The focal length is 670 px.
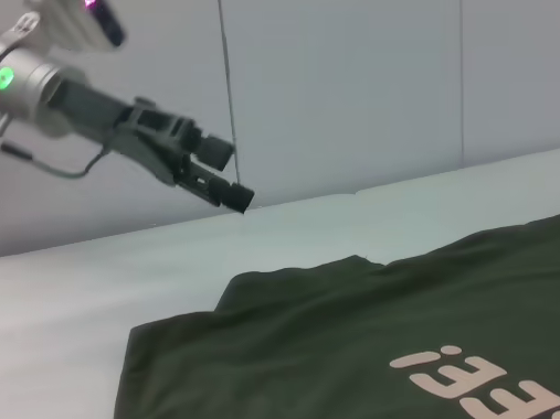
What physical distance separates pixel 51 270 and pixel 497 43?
2.441 ft

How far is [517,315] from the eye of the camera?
0.484m

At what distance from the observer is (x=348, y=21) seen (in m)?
0.935

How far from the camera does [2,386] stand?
46.5 cm

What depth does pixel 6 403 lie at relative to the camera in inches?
17.39

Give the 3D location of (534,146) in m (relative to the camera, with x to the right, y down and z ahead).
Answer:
(0.426, -0.107, 1.116)

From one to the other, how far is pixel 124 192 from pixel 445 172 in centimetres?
50.2

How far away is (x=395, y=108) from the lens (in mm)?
994

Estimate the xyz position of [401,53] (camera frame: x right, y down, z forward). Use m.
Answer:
(0.178, -0.230, 0.980)

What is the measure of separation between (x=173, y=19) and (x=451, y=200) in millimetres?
418

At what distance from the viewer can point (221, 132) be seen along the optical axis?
2.924 feet

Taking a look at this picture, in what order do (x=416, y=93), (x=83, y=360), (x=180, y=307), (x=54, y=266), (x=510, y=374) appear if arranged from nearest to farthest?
(x=510, y=374), (x=83, y=360), (x=180, y=307), (x=54, y=266), (x=416, y=93)

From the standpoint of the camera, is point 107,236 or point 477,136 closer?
point 107,236

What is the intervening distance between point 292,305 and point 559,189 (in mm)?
493

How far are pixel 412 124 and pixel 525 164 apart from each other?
0.627ft

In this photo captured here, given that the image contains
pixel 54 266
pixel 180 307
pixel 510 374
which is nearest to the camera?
pixel 510 374

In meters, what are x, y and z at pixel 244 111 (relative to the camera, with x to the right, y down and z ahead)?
(-0.047, -0.131, 0.899)

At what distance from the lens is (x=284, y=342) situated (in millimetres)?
473

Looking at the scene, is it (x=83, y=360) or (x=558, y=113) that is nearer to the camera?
(x=83, y=360)

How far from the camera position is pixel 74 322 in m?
0.563

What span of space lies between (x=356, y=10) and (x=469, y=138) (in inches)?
11.23

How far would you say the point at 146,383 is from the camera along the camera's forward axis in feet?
1.418
